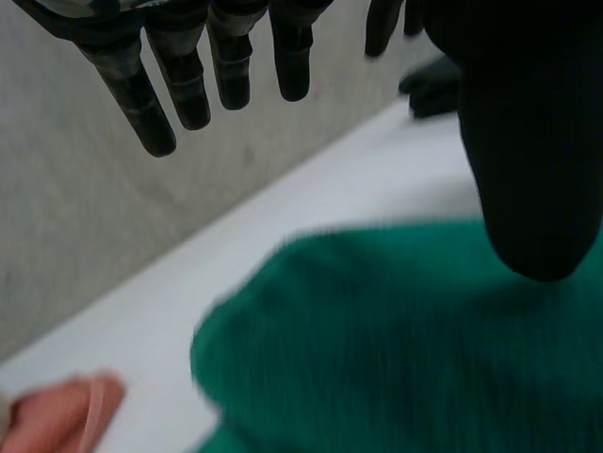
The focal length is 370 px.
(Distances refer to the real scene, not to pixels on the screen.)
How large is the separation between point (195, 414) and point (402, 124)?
0.563m

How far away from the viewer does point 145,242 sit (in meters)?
0.622

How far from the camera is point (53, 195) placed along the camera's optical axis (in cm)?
54.9

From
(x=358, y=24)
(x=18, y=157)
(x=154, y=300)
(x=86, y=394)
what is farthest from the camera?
(x=358, y=24)

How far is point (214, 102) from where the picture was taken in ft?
2.156

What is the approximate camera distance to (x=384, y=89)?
2.816 ft

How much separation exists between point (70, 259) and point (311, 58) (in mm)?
578

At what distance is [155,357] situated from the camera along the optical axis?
320mm

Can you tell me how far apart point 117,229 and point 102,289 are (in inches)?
3.88

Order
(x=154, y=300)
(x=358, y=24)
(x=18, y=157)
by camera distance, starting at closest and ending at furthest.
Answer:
(x=154, y=300)
(x=18, y=157)
(x=358, y=24)

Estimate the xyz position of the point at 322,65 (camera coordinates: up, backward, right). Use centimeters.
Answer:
(34.1, -76.8, 4.2)

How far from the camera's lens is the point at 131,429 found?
24.7 centimetres

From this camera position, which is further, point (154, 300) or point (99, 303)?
point (99, 303)

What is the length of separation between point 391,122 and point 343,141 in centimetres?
11.1

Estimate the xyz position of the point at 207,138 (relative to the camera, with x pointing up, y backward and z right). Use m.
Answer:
(0.163, -0.659, -0.169)

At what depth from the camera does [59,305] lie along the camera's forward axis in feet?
1.855

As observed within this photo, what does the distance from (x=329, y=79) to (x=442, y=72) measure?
1.039 ft

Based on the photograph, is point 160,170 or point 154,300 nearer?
point 154,300

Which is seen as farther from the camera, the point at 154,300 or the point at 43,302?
the point at 43,302

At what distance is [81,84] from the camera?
55.5cm

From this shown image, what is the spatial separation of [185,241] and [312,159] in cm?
29.2

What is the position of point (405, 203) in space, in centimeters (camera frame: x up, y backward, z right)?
(2.5, -35.6, 9.9)

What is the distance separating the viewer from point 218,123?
0.667 metres
